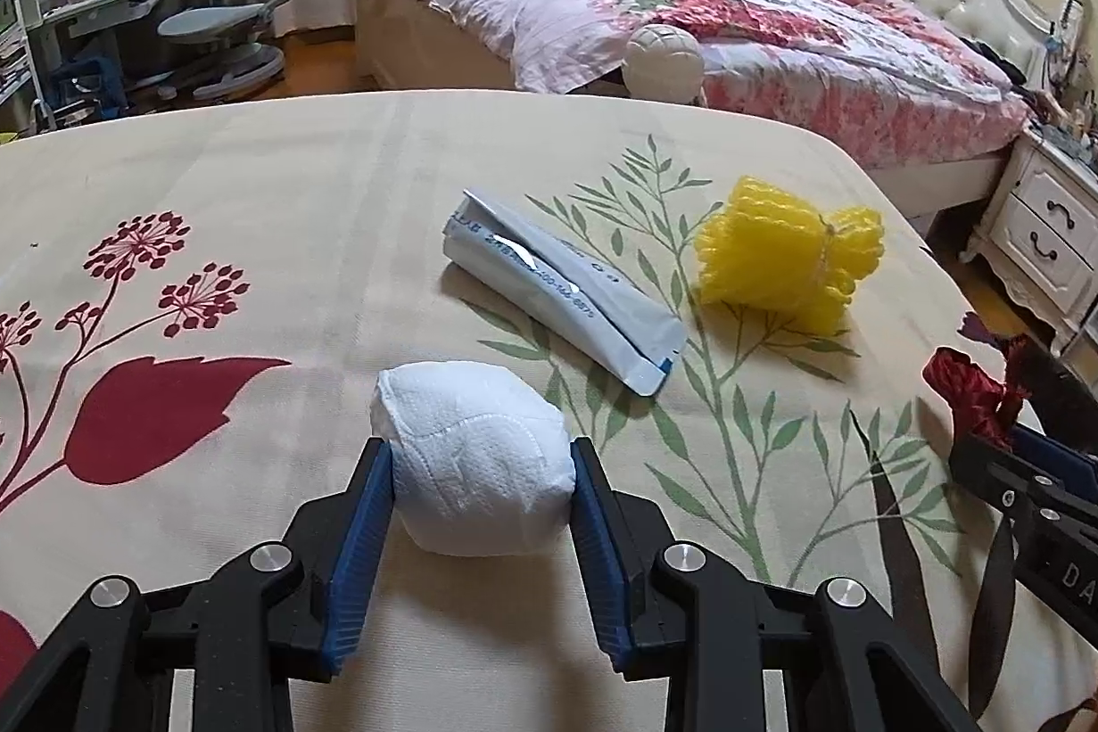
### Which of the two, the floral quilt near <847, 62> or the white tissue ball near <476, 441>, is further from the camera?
floral quilt

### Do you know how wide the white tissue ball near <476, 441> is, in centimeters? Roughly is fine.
4

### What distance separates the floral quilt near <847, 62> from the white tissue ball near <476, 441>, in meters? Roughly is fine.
0.95

